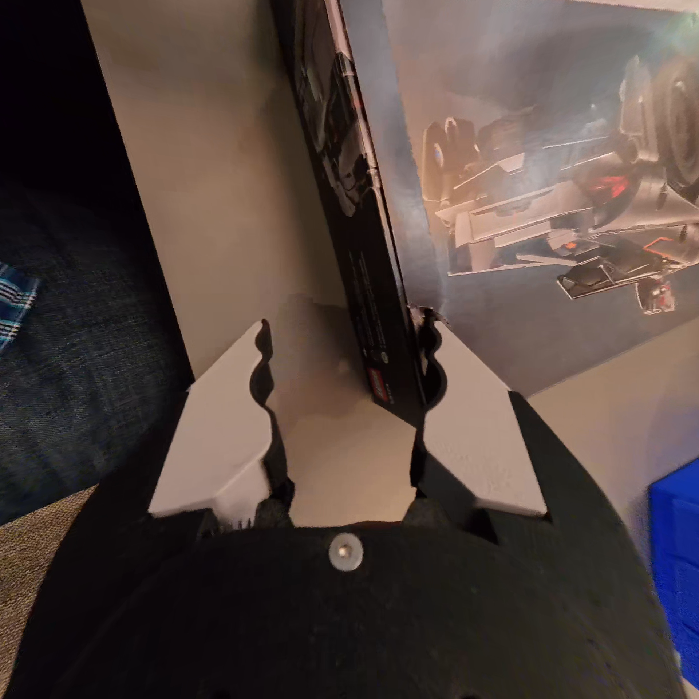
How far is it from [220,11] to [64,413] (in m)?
0.236

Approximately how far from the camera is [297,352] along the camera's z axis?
7.22 inches

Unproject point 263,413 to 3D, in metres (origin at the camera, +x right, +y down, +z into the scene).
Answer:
(-0.024, 0.018, 0.081)

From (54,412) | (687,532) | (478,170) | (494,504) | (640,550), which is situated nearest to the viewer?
(494,504)

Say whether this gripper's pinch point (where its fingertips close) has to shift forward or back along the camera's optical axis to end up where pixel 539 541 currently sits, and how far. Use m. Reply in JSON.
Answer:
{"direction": "back", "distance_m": 0.098}

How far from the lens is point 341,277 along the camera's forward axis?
7.43 inches

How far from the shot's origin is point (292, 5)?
13.6cm

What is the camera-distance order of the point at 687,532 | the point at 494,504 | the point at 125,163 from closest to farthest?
the point at 494,504 → the point at 125,163 → the point at 687,532

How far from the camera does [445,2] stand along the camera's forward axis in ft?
0.416

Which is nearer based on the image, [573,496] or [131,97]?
[573,496]

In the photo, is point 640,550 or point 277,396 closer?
point 277,396

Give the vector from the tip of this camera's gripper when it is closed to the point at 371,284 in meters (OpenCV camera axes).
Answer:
(0.010, -0.018, -0.005)

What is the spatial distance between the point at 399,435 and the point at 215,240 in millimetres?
173

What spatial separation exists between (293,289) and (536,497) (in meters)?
0.155

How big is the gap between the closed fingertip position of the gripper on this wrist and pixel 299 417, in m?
0.074

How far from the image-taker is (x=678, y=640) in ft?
0.999

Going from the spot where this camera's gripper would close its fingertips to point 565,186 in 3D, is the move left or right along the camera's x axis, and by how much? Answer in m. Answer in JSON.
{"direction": "right", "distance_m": 0.115}

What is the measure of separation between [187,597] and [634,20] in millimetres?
317

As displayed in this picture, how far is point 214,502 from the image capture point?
0.061 metres

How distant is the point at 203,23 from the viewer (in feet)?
0.512

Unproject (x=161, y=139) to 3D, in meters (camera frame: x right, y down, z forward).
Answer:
(-0.098, -0.109, 0.153)

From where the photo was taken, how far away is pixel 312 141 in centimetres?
16.6

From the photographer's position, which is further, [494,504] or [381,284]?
[381,284]

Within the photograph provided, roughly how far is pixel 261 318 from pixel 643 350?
0.377 m

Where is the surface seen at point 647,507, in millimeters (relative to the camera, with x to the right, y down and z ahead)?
(324, 172, 319)

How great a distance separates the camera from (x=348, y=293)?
182mm
